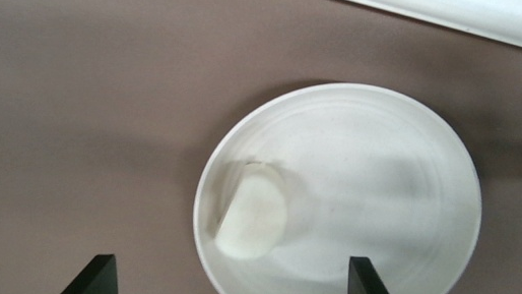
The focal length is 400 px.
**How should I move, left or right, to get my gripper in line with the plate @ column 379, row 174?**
right

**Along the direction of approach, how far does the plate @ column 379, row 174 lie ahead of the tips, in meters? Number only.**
0.117

